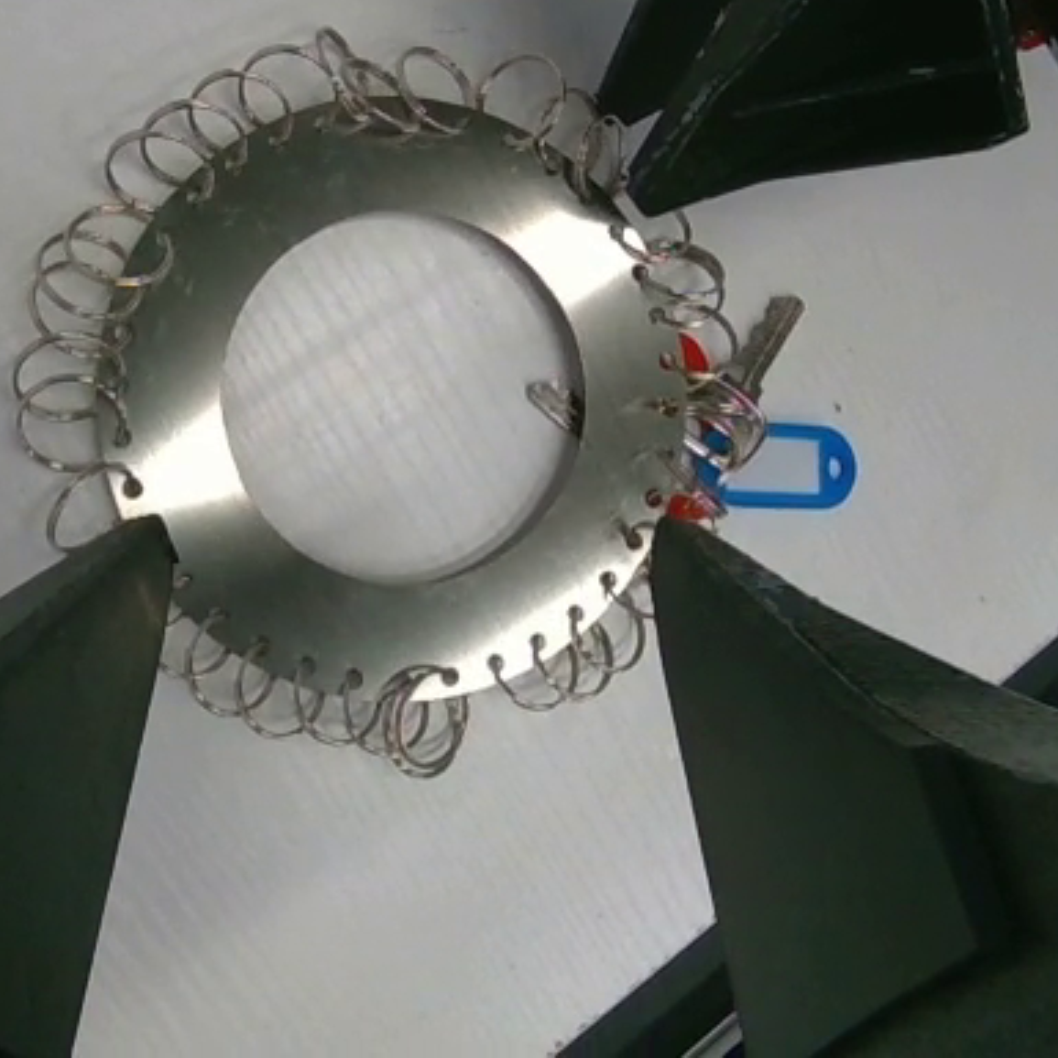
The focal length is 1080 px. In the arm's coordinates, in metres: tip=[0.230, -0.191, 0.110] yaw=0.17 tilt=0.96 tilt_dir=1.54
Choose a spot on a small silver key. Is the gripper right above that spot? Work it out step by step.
Small silver key: pixel (751, 364)
Going straight down, the gripper lands at: (290, 512)
Gap right in the image: about 0.119 m
Gap up in the image: about 0.036 m
Image right, in the arm's axes = (cos(yaw), sin(yaw)) = (cos(0.17), sin(0.17)) = (0.986, 0.169)
Image up, in the arm's axes = (-sin(yaw), cos(yaw)) = (-0.169, 0.986)
Move = gap right * image right + gap up * image up = 0.119 * (0.986, 0.169) + 0.036 * (-0.169, 0.986) = (0.111, 0.056) m
New position = tip + move = (0.230, -0.191) + (0.111, 0.056) = (0.341, -0.135) m
Distance to move = sqrt(0.111^2 + 0.056^2) = 0.124 m
Lined up (within 0.02 m)? 0.124 >= 0.02, so no
